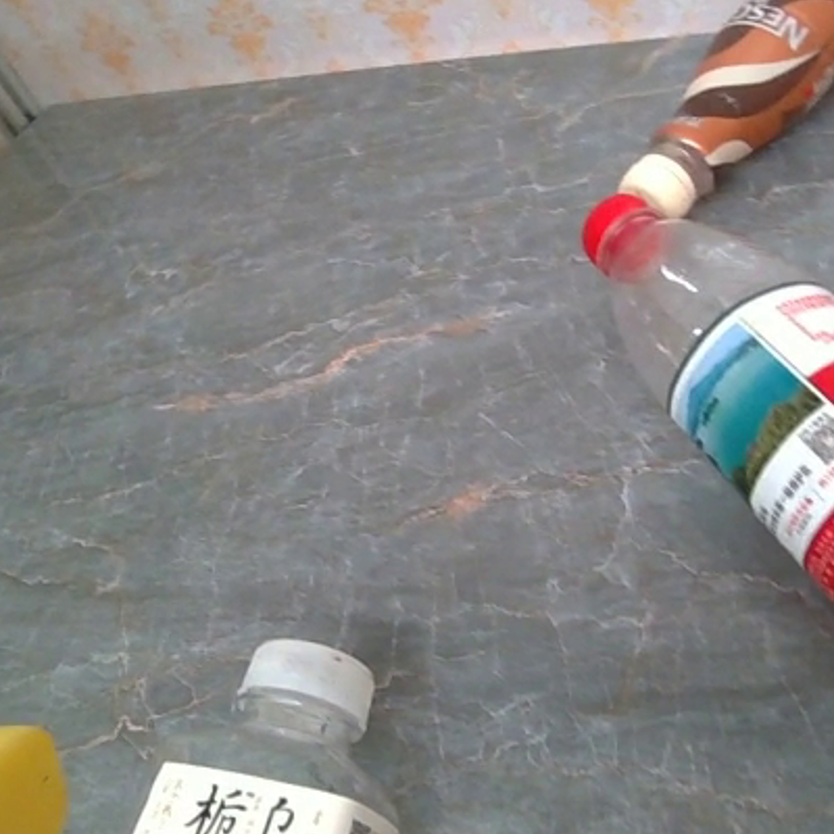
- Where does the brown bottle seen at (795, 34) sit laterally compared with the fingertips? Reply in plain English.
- About 0.146m to the right, I think.
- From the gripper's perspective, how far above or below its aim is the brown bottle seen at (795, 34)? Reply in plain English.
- About 0.086m up.
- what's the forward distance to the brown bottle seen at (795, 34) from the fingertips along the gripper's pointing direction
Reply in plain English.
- Around 0.335m to go.
